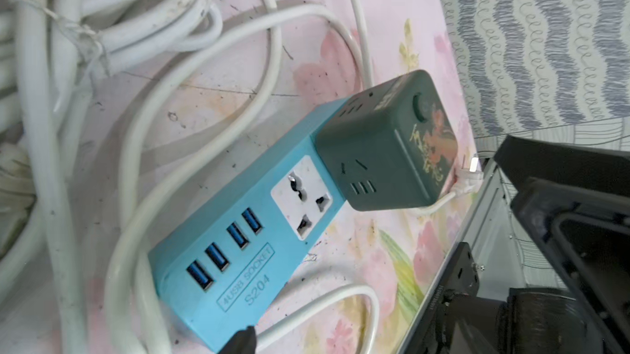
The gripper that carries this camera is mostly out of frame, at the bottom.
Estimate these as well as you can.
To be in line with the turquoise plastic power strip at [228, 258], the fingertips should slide 6 centimeters to the left.
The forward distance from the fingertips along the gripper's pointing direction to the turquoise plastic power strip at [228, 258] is 5 centimeters.
